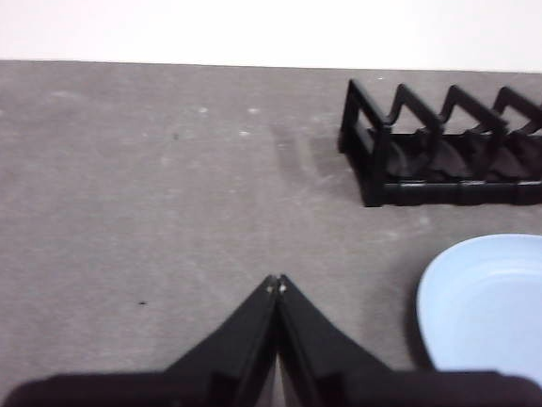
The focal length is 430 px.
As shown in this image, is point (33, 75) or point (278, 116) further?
point (33, 75)

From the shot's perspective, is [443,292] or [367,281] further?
[367,281]

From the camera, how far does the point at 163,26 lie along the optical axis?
669 mm

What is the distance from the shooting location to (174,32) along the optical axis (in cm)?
67.5

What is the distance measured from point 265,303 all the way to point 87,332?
18.9cm

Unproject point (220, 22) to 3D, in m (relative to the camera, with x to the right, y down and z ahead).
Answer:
(-0.079, -0.285, 0.675)

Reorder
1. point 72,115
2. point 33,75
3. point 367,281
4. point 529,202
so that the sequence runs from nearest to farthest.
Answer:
point 367,281 < point 529,202 < point 72,115 < point 33,75

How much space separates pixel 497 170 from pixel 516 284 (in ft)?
0.461

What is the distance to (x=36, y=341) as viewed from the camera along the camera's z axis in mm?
248

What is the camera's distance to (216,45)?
693 millimetres

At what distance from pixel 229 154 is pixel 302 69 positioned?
32.8 centimetres

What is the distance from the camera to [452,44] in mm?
741

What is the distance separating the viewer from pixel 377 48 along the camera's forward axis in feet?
2.395

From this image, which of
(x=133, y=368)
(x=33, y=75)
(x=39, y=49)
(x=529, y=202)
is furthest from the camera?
(x=39, y=49)

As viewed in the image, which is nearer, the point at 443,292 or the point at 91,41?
the point at 443,292

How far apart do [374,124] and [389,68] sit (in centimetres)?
43.7

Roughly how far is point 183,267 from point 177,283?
16mm

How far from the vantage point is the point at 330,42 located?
0.714 meters

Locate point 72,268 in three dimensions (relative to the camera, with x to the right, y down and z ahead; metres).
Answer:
(-0.137, 0.045, 0.298)

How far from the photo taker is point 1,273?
0.290 m

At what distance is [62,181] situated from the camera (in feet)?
1.272

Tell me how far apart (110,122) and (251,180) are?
0.203m

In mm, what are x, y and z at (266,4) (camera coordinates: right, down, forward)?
(-7, -310, 669)
